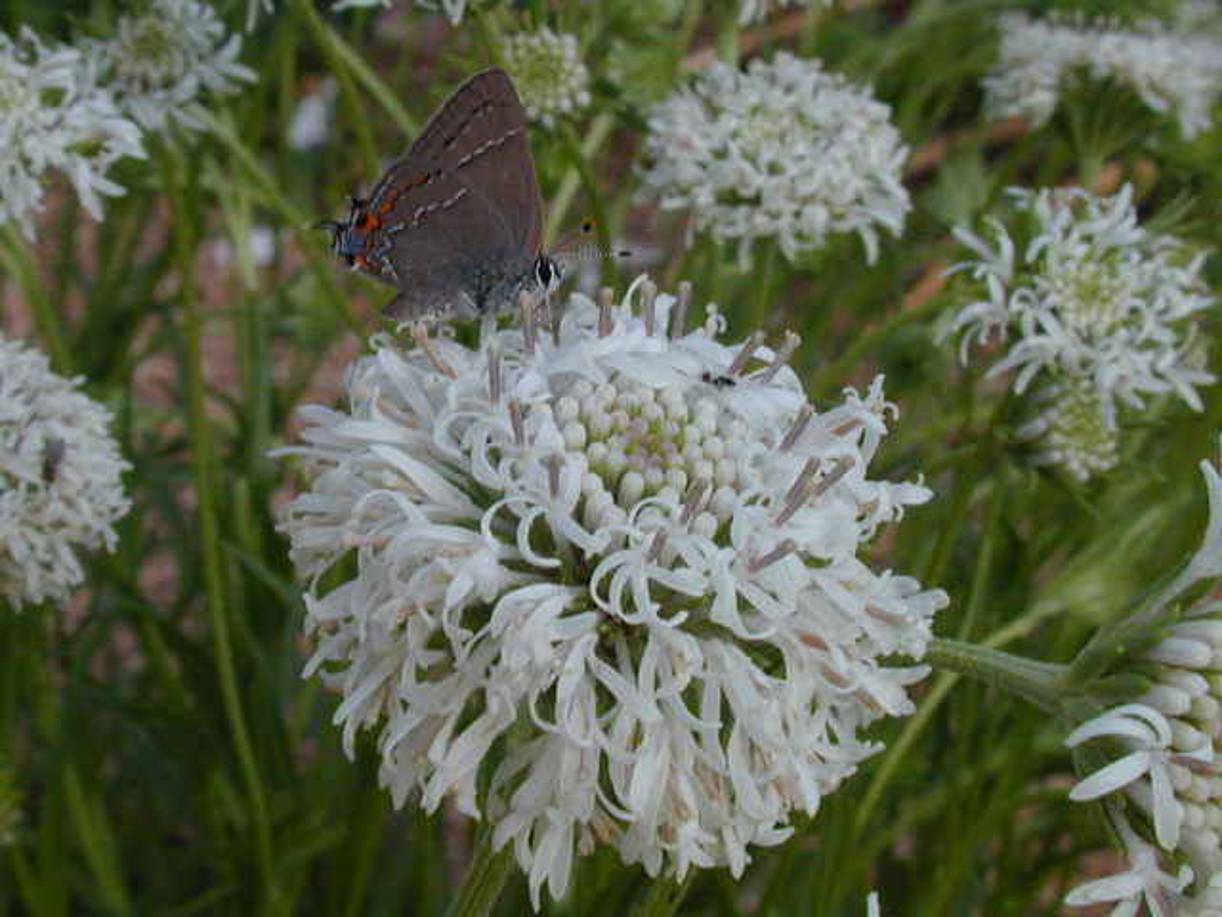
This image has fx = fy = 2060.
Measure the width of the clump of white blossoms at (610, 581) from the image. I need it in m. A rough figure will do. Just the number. 0.03
